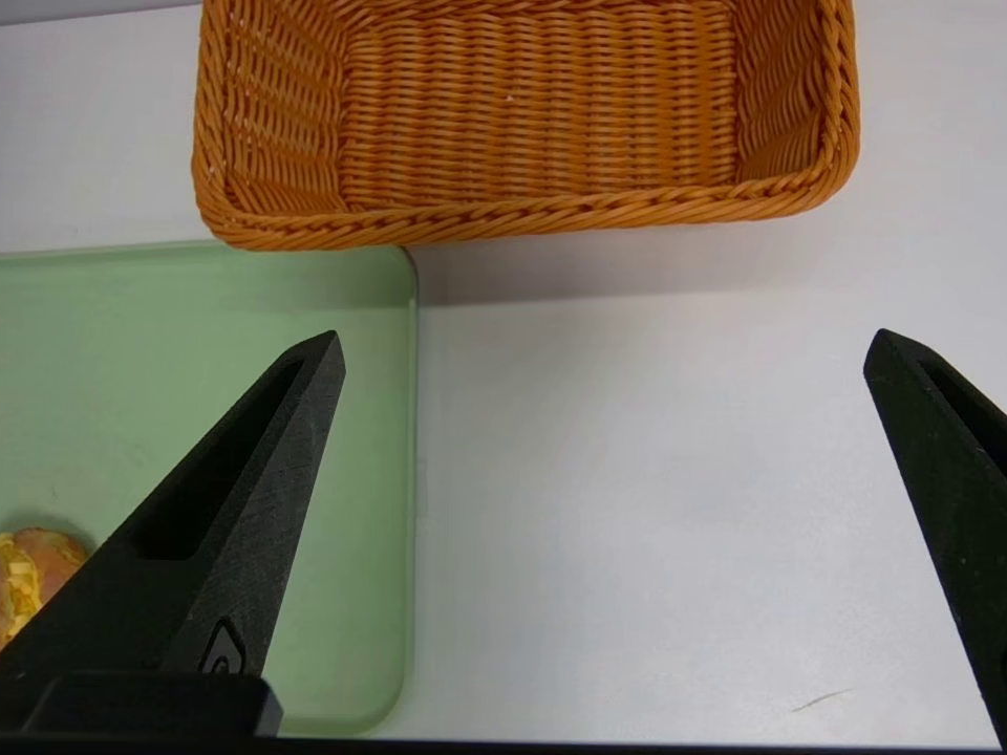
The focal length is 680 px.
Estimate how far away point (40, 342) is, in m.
0.410
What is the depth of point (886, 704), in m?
0.322
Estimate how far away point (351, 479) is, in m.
0.372
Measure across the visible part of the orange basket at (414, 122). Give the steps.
Real size ≈ 29.6 cm
Opposite edges: (195, 124), (858, 124)
Size in the image = 858 - 195 = 663 px
